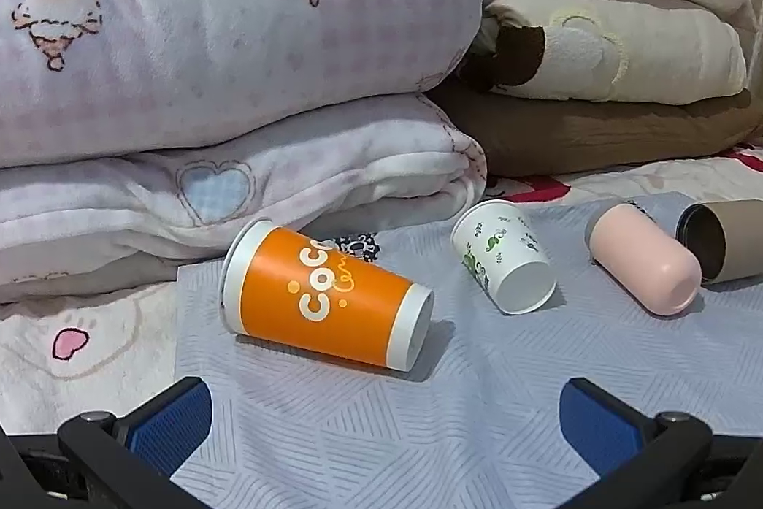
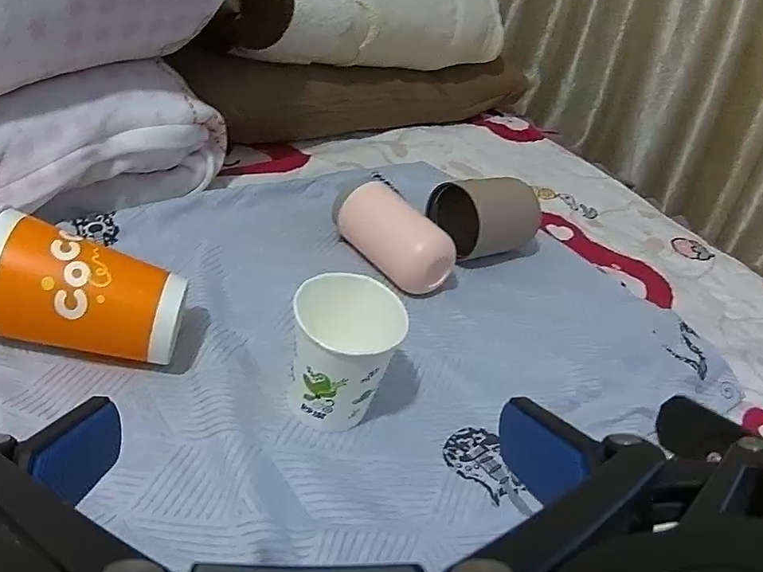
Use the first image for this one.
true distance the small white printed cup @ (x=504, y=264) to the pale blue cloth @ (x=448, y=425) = 14.1 centimetres
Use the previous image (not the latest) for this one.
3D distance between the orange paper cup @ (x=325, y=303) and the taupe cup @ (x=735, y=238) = 36.6 centimetres
